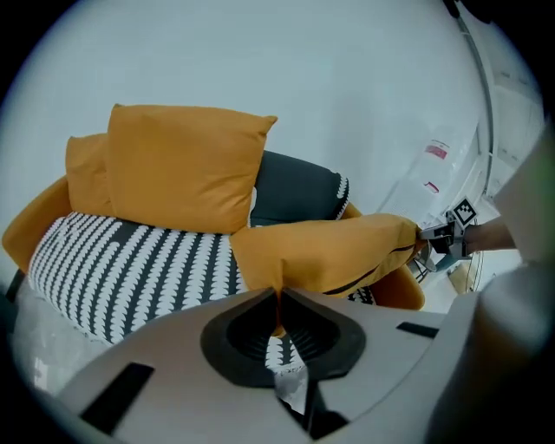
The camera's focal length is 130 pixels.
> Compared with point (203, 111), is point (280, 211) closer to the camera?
No.
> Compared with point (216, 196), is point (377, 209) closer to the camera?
No.
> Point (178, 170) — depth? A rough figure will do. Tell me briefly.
Looks like 301 millimetres.
